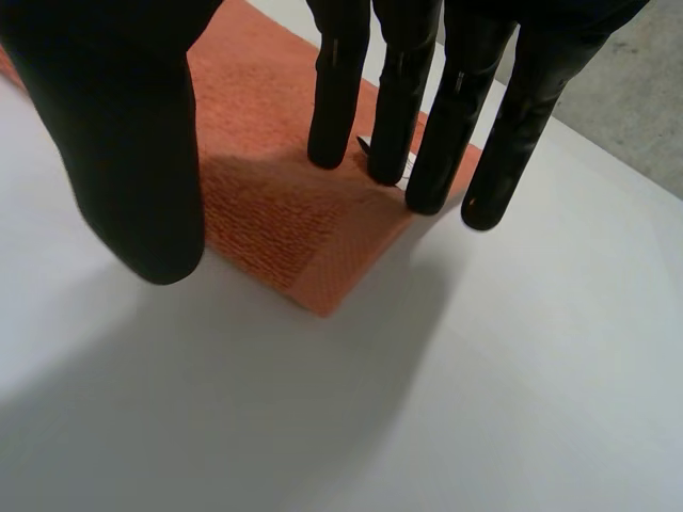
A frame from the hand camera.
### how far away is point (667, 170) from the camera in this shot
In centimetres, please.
55.6 centimetres from the camera.

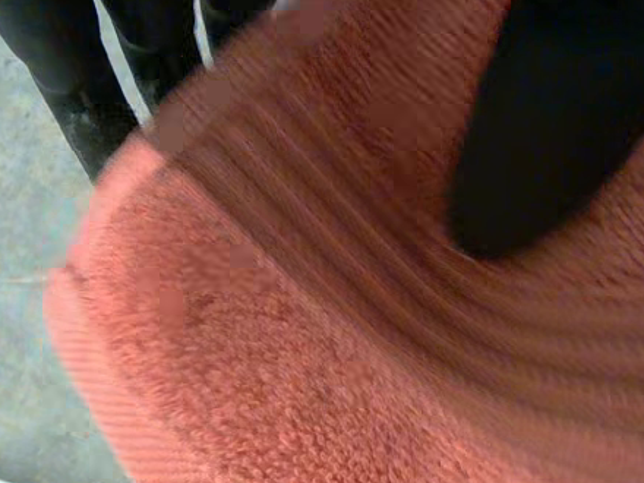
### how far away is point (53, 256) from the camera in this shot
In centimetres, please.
49.0 centimetres from the camera.

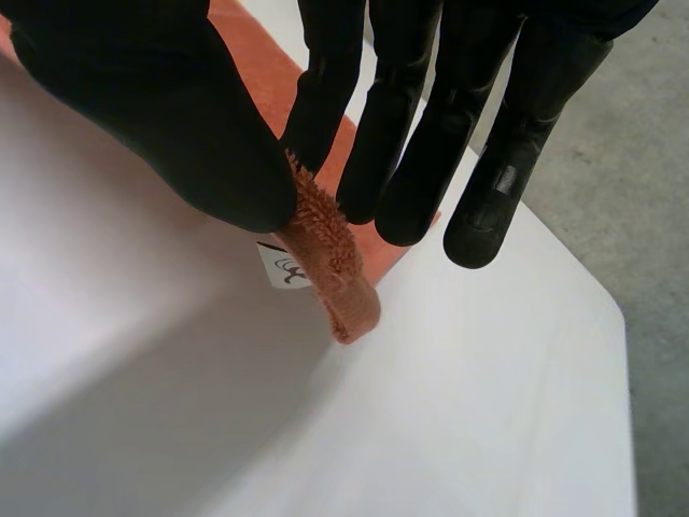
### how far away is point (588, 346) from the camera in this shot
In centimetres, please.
51.2 centimetres from the camera.

